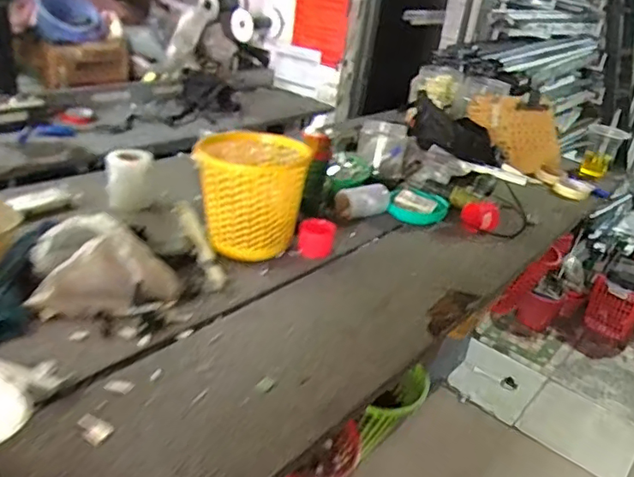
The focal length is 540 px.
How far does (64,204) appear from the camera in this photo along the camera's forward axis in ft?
3.84

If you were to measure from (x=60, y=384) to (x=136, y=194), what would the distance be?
2.110 ft

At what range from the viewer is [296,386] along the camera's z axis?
0.76 m

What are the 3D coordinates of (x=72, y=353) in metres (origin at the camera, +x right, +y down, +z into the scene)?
(-0.347, 0.162, 0.772)

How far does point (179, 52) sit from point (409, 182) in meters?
1.48

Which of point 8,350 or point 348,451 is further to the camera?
point 348,451

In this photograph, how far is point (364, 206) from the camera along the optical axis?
1270 mm

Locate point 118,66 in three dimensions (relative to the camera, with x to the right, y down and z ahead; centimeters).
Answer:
(-89.6, -77.6, 246.0)

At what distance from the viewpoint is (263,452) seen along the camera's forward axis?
0.65 metres

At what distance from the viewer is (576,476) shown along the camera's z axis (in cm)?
222.8

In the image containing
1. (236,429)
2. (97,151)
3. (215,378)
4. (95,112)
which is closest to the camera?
(236,429)

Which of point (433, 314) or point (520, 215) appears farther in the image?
point (520, 215)

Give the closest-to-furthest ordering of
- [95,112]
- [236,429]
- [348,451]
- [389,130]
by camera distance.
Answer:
[236,429], [348,451], [389,130], [95,112]

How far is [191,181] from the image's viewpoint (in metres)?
1.38

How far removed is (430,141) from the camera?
1610mm

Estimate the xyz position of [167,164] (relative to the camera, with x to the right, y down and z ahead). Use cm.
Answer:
(-35.6, -17.7, 129.8)

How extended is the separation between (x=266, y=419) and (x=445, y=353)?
5.735 ft

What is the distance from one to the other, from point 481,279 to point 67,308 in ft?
2.52

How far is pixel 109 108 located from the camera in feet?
7.30

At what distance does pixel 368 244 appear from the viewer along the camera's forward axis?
3.916ft

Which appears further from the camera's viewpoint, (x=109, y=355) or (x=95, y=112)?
(x=95, y=112)

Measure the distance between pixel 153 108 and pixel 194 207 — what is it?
1393 millimetres

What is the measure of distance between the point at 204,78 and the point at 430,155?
1.47 m
